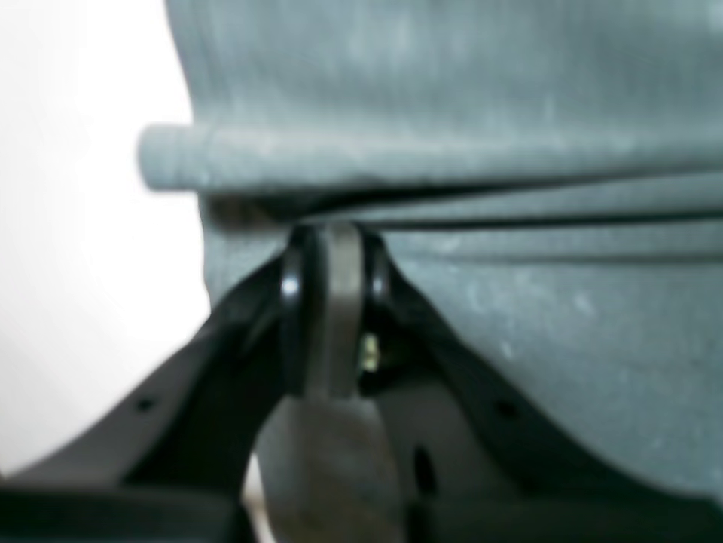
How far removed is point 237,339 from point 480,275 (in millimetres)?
89

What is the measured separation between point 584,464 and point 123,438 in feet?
0.203

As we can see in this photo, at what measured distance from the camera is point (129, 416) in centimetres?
5.7

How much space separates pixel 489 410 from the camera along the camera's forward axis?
2.53 inches

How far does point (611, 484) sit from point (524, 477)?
0.011 metres

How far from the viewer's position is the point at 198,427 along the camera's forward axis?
63mm

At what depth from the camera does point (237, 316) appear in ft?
0.272

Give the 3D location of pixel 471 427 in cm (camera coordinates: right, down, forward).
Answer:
(1.6, 2.3, 6.2)

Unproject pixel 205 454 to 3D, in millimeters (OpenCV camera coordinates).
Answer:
(-26, 31, 66)

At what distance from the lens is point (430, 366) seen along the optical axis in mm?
75

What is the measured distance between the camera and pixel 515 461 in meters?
0.055

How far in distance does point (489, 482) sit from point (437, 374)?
0.019 meters

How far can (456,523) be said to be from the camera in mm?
40

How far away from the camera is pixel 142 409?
58 millimetres

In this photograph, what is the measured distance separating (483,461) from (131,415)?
5.1 centimetres

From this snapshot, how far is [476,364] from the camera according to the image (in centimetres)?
7.5

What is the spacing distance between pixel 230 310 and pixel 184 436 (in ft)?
0.102

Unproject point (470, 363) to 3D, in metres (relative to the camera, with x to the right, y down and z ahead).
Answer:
(0.019, 0.016, 0.075)
